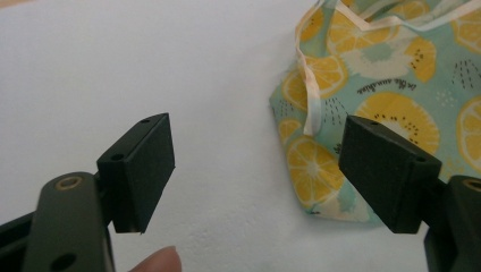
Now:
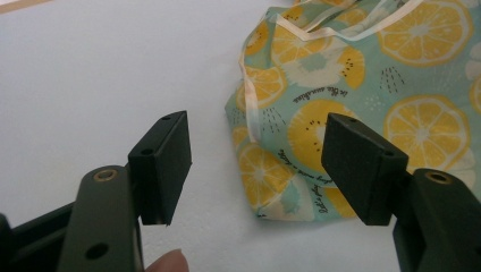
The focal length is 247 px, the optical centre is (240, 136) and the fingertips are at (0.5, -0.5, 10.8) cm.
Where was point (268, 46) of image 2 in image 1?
[323, 33]
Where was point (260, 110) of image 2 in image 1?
[322, 100]
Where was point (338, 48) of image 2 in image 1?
[406, 38]
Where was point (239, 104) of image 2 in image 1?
[287, 96]
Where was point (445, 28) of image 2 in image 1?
out of view
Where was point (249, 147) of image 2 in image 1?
[299, 141]
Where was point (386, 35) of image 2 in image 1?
[462, 25]
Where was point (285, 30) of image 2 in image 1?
[344, 17]
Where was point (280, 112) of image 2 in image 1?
[343, 103]
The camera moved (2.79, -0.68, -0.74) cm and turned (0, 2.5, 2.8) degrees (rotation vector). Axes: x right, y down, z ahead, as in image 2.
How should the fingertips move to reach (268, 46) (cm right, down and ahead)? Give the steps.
Same point in image 1: (323, 33)
Lens distortion: small
With the camera's turn undone = (323, 33) rotated by (0, -2.5, -2.8) degrees = (306, 31)
Shift in x = 306 - 268 = 38 px
Pixels from centre = 306 - 240 = 66 px
Depth = (focal length * move right - pixels from centre * move ahead) / shift = (247 * 2.79 - 66 * (-0.74)) / 38 = (689.13 - (-48.84)) / 38 = 737.97 / 38 = 19.4 cm
Right of the camera = (x - centre x) * depth / focal length = (268 - 240) * 19.4 / 247 = 2.2 cm
Down from the camera = (y - centre y) * depth / focal length = (46 - 136) * 19.4 / 247 = -7.1 cm
Offset = (right, down, depth) - fingertips = (2.2, -7.1, 19.4) - (0.5, -0.5, 10.8) = (1.7, -6.6, 8.6) cm
Between the fingers? no
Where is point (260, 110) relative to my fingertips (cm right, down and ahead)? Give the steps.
Same point in image 1: (322, 100)
Lens distortion: small
With the camera's turn undone = (322, 100) rotated by (0, -2.5, -2.8) degrees = (308, 97)
Shift in x = 308 - 260 = 48 px
Pixels from centre = 308 - 240 = 68 px
Depth = (focal length * move right - pixels from centre * move ahead) / shift = (247 * 2.79 - 68 * (-0.74)) / 48 = (689.13 - (-50.32)) / 48 = 739.45 / 48 = 15.4 cm
Right of the camera = (x - centre x) * depth / focal length = (260 - 240) * 15.4 / 247 = 1.2 cm
Down from the camera = (y - centre y) * depth / focal length = (110 - 136) * 15.4 / 247 = -1.6 cm
Offset = (right, down, depth) - fingertips = (1.2, -1.6, 15.4) - (0.5, -0.5, 10.8) = (0.7, -1.1, 4.6) cm
Between the fingers? no
